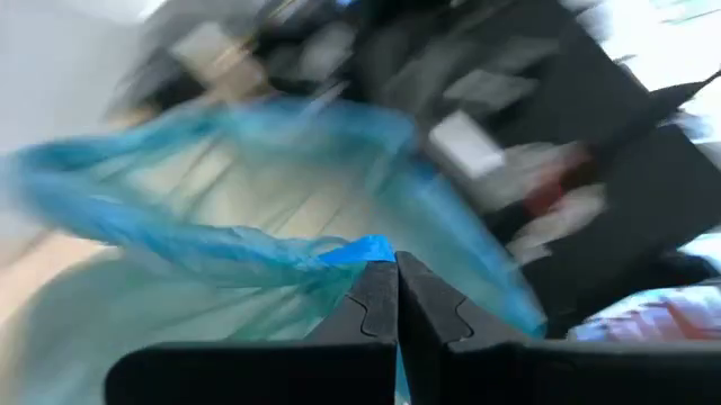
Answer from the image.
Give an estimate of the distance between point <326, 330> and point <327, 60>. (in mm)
205 millimetres
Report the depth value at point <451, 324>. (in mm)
64 millimetres
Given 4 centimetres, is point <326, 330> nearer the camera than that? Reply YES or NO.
NO
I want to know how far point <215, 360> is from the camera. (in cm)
3.5 centimetres
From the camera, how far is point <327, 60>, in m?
0.231 metres
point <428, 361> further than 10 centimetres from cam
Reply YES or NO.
NO
